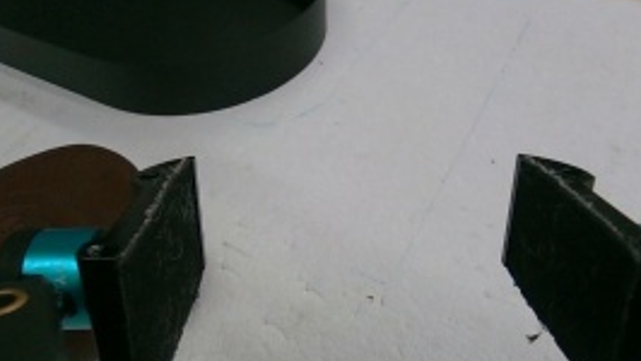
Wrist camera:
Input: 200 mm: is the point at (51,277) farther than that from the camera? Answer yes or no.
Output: No
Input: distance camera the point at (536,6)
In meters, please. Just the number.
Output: 0.320
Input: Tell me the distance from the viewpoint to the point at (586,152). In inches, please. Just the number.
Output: 9.2
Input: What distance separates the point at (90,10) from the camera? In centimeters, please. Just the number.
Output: 33.7
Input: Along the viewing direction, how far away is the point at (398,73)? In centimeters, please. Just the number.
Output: 27.9
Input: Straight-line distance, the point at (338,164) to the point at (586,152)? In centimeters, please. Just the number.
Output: 11.0
